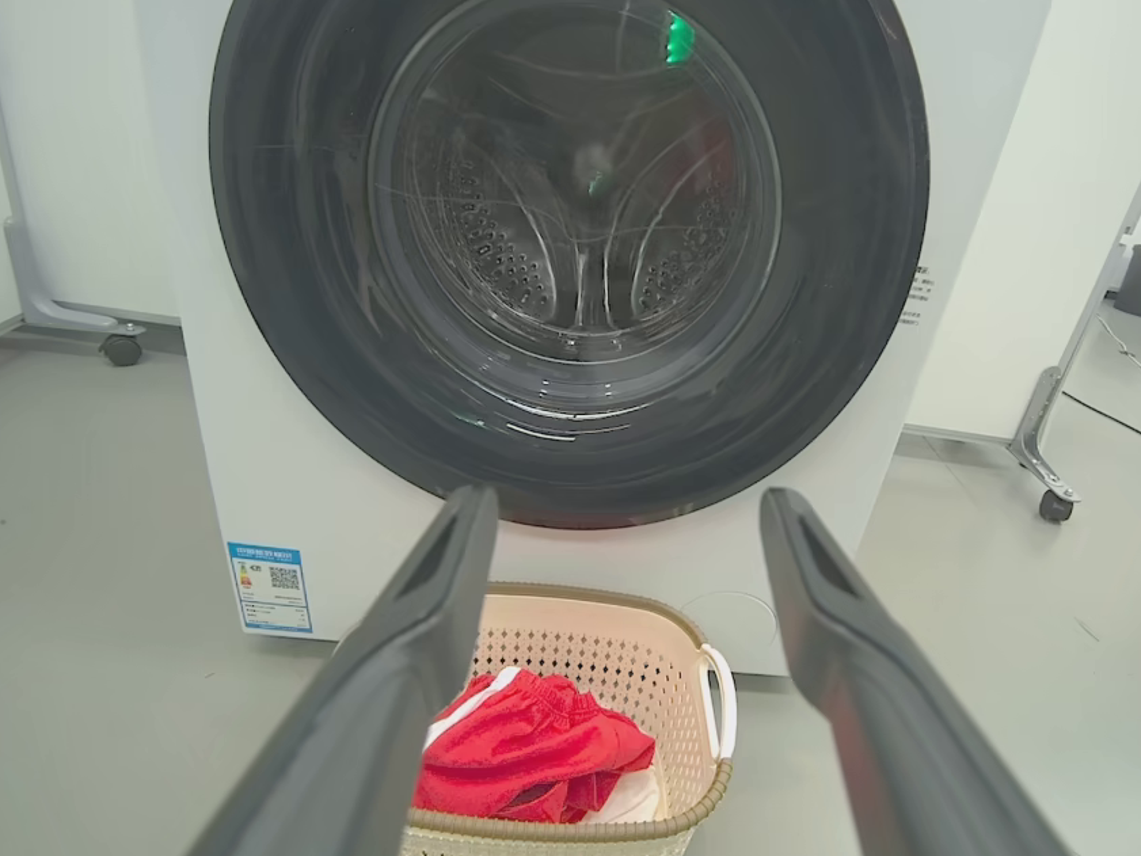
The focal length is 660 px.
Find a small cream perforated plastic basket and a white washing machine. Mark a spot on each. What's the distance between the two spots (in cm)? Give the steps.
Small cream perforated plastic basket: at (617, 642), depth ≈ 56.8 cm
White washing machine: at (575, 156), depth ≈ 45.4 cm
Gap across the image ≈ 37.2 cm
Depth gap = 56.8 - 45.4 = 11.4 cm
Straight-line distance = √(gap across the image² + depth gap²) = √(37.2² + 11.4²) = 38.9 cm
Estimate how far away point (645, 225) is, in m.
0.477
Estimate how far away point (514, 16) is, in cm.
40.0
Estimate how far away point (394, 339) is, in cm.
47.2
